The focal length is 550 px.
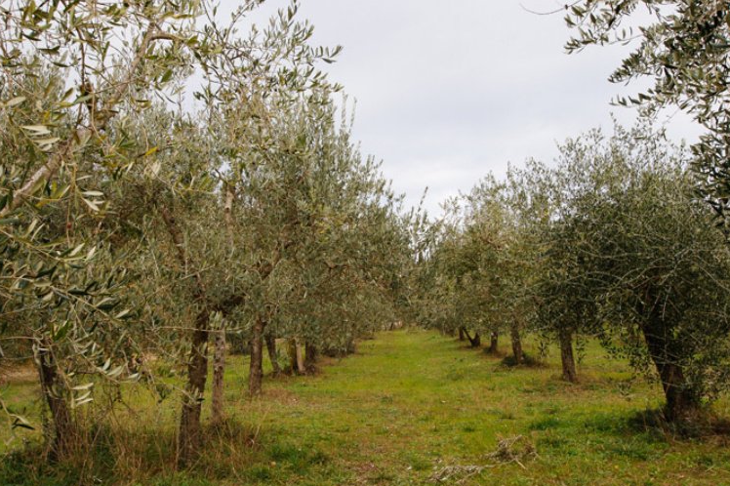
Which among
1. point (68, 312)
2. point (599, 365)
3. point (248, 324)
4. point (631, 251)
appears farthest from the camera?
point (599, 365)

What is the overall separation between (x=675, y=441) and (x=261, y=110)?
11185 millimetres

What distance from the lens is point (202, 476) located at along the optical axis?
34.1 feet

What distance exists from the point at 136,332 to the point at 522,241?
11666 millimetres

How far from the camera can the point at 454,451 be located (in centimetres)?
1256

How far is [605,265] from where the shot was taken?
38.9 feet

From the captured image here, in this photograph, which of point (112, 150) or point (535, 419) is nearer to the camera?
point (112, 150)

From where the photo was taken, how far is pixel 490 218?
2517 cm

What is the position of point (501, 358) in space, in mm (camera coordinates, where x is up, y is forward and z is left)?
(-7022, 33781, -8248)

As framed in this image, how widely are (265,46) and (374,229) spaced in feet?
14.5

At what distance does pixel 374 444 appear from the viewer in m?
13.5

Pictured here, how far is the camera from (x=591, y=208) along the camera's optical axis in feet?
41.4

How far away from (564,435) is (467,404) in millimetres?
5886

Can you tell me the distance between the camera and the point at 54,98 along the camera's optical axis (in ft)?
31.1

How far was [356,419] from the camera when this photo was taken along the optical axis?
16845mm

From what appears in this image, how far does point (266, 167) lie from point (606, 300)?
24.0 ft

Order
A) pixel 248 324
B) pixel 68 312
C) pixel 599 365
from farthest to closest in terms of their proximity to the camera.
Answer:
pixel 599 365 → pixel 248 324 → pixel 68 312

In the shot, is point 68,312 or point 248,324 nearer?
point 68,312

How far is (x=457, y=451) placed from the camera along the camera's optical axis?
12549mm

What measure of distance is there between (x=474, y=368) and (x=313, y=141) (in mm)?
22173

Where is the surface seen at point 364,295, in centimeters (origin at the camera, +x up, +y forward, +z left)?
(-113, 1201, 2)

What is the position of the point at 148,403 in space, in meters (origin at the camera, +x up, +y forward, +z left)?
(-3.67, 12.46, 4.94)

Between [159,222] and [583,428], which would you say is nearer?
[159,222]
